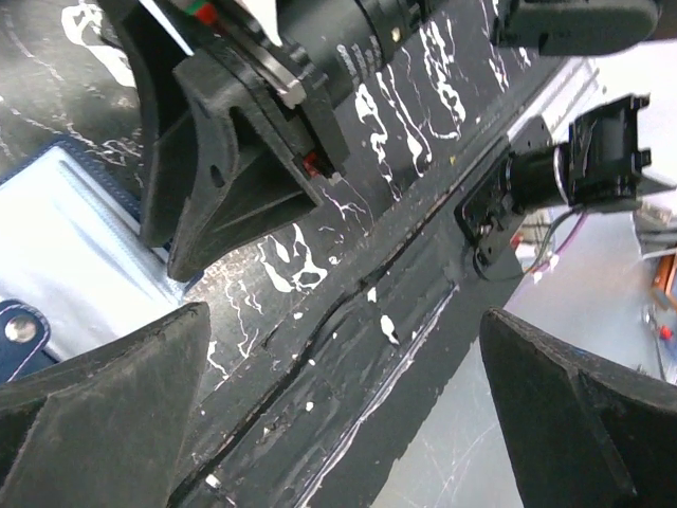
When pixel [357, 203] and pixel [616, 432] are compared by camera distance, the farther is pixel [357, 203].
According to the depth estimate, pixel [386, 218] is 15 inches from the camera.
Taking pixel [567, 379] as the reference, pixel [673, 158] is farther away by 10 inches.
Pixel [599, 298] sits 23 inches from the camera.
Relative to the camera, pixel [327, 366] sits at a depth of 13 inches.
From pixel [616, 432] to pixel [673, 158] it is 14 inches.
